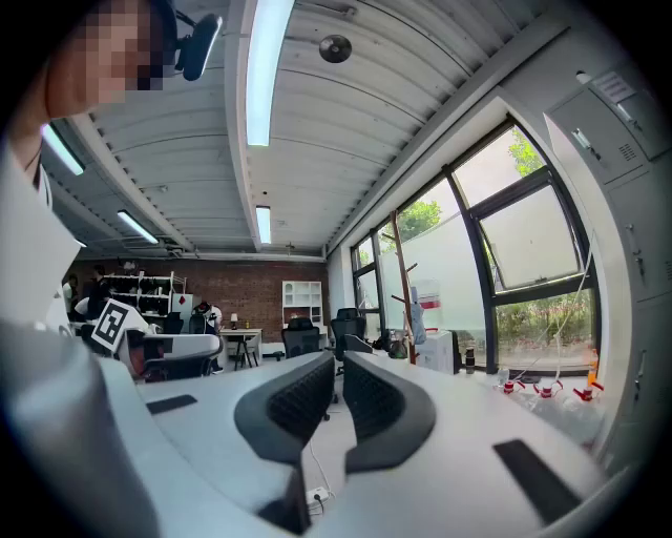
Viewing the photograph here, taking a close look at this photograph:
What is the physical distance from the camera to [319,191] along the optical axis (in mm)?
2298

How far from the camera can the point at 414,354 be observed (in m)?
0.790

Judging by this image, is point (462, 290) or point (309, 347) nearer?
point (462, 290)

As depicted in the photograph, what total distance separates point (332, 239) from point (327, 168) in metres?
2.151

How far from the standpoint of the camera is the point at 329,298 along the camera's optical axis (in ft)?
14.136

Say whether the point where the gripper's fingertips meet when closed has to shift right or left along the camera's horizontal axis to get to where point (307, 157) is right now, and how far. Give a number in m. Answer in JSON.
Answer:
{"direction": "left", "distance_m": 0.388}

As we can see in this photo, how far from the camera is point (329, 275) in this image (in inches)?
173.81

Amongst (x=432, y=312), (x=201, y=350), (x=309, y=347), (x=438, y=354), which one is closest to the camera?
(x=201, y=350)

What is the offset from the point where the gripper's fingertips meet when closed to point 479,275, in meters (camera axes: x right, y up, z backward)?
(1.289, 0.023, -1.073)

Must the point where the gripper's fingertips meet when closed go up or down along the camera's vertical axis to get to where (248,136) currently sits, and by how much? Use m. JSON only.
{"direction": "up", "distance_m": 1.205}

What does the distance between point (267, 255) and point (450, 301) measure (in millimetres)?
3922

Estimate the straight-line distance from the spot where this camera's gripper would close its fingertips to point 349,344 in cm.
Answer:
199.8

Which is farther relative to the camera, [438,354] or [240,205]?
[240,205]

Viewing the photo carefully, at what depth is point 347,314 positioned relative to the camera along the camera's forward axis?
2.246m

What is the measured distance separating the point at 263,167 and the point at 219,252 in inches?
115.90

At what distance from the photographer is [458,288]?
1483 millimetres

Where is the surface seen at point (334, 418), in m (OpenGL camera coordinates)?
(-0.052, -1.480, -1.268)

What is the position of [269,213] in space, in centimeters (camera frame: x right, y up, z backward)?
(-103.8, 86.8, -215.6)

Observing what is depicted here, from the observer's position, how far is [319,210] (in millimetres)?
2792

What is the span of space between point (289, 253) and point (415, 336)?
3745 mm

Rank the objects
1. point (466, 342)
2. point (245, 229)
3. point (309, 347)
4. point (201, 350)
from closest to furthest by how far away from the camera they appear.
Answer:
point (201, 350)
point (466, 342)
point (309, 347)
point (245, 229)

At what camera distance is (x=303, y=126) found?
1.278 m

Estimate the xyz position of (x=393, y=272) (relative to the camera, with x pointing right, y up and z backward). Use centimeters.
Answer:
(88.5, -0.3, -253.5)

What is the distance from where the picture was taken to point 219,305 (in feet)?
10.997

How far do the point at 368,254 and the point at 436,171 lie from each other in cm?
205.3

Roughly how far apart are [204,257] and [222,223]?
1.368 m
